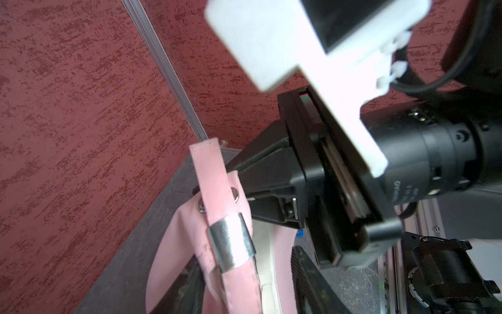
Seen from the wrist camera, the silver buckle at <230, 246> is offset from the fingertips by 0.8 cm to the left.
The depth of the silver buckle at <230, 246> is 8.1 cm.
